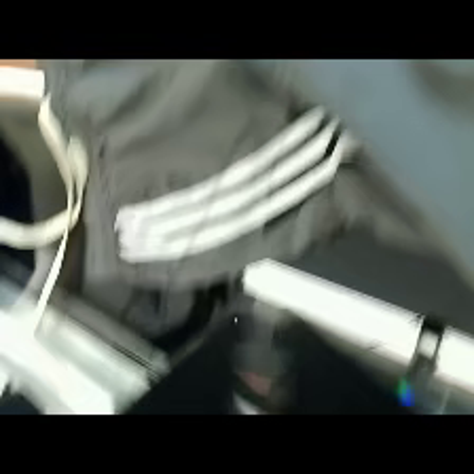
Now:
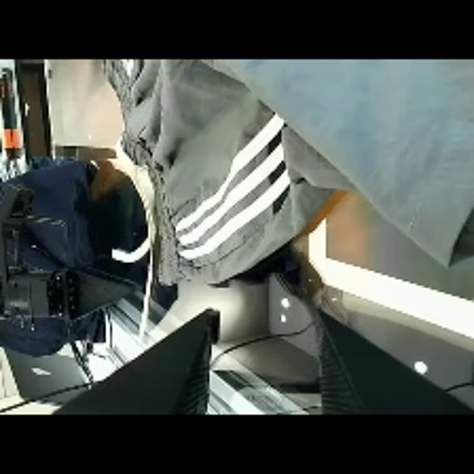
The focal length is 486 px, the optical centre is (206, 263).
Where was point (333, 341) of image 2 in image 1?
on the gripper
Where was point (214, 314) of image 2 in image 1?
on the gripper
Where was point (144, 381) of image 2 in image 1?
on the gripper
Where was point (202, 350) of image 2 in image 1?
on the gripper
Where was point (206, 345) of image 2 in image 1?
on the gripper
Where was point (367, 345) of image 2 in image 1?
on the gripper
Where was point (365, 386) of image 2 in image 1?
on the gripper
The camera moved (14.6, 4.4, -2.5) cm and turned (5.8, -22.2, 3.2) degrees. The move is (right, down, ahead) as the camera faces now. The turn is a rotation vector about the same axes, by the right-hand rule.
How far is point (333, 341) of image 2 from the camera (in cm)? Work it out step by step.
Same point in image 1: it moves with the camera, so can't triangulate
Depth by eye ≈ 13.6 cm
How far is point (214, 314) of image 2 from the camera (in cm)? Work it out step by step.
Same point in image 1: it moves with the camera, so can't triangulate
Depth by eye ≈ 16.1 cm
